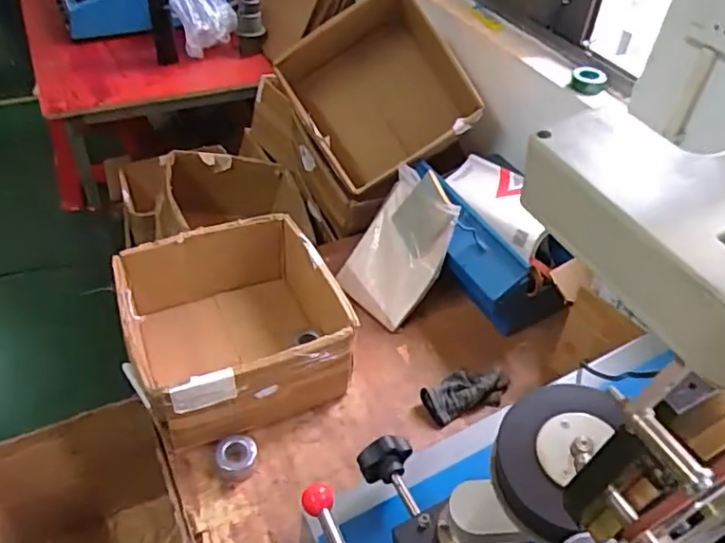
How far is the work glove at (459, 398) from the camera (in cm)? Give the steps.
Edge pixels: (425, 409), (508, 376)
Physical size ≈ 15.5 cm
Size in pixels = √((508 − 425)² + (409 − 376)²) = 89 px
Focal length ≈ 600 px
Depth = focal length × physical size / size in pixels = 600 × 15.5 / 89 = 104.5 cm
